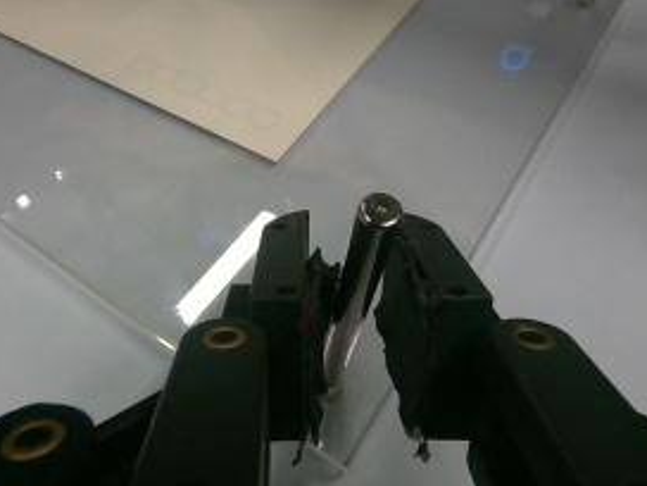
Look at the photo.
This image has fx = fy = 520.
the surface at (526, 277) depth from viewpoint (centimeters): 15.0
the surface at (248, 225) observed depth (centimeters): 15.0
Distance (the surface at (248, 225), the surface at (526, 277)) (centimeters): 8.1
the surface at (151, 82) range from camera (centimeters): 18.2
